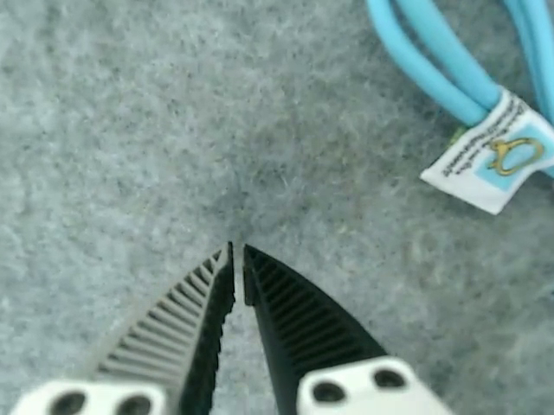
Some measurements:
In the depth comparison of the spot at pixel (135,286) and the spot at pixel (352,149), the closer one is the spot at pixel (352,149).
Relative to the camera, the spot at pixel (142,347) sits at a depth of 8.7 centimetres.
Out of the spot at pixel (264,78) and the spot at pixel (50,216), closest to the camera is the spot at pixel (264,78).
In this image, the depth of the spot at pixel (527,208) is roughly 12.3 centimetres.
